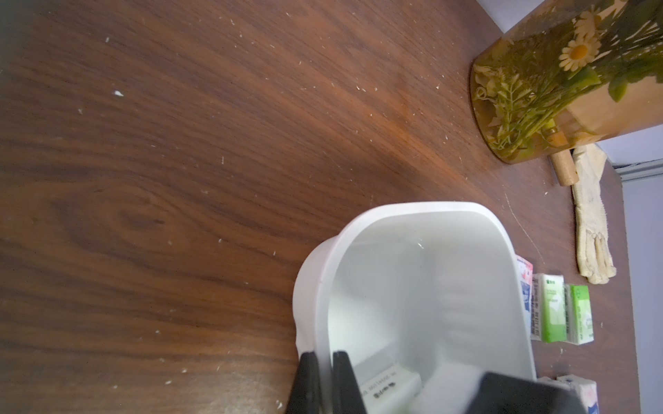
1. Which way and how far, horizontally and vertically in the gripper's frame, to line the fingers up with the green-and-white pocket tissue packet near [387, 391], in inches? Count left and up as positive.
(-1.6, -3.5)
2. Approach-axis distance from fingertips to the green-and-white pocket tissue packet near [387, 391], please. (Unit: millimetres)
38
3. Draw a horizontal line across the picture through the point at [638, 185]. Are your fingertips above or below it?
below
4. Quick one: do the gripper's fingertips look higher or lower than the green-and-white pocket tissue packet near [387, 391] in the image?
higher
